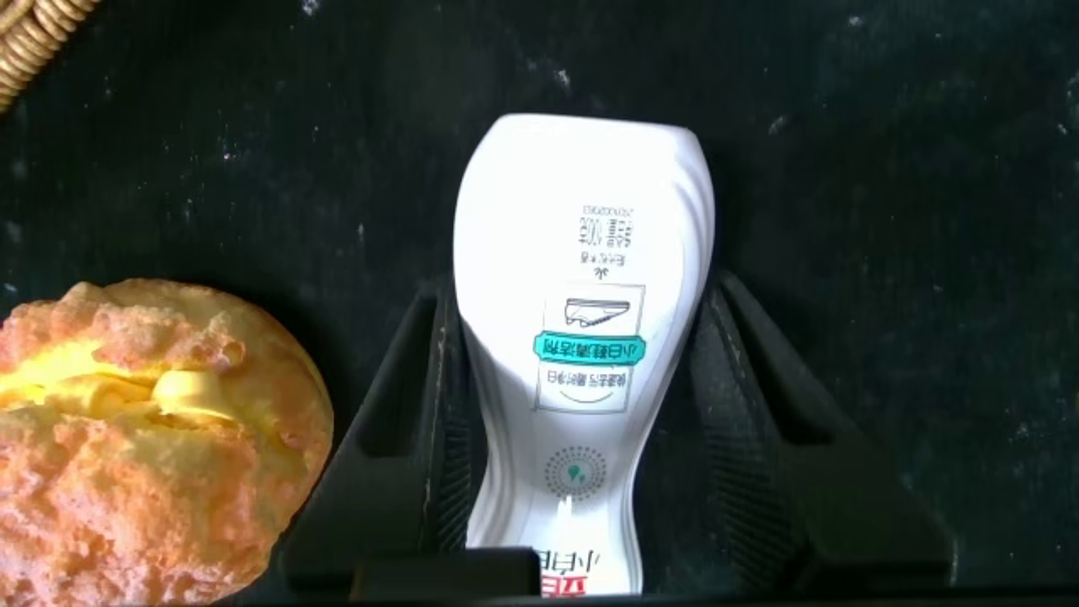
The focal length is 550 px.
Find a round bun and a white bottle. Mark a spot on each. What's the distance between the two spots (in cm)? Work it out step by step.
Round bun: at (166, 413), depth ≈ 10.6 cm
White bottle: at (585, 225), depth ≈ 9.8 cm
Offset in the image plane ≈ 8.9 cm
Depth offset = 10.6 − 9.8 = 0.8 cm
Straight-line distance = √(offset in the image plane² + depth offset²) = √(8.9² + 0.8²) = 8.9 cm
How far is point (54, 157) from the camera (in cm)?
13.2
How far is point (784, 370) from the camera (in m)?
0.090
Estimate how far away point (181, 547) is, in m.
0.101
